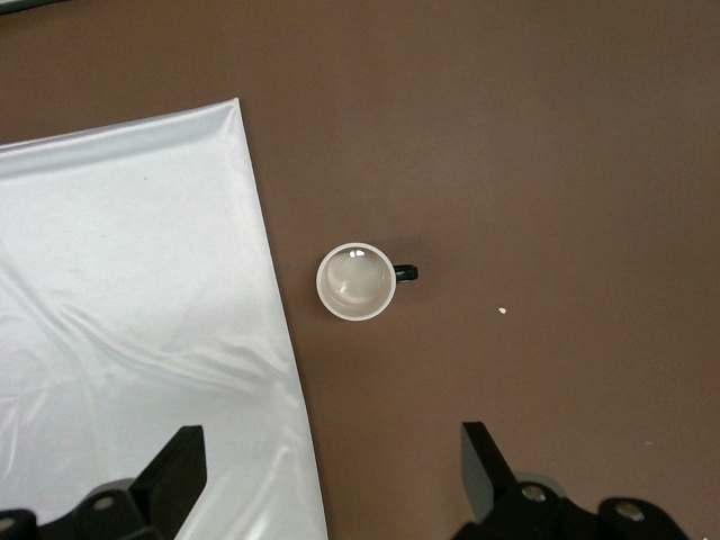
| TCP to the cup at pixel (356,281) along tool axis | 0.443 m |
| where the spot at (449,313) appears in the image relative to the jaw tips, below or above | above |
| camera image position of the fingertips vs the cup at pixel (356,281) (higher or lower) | lower |
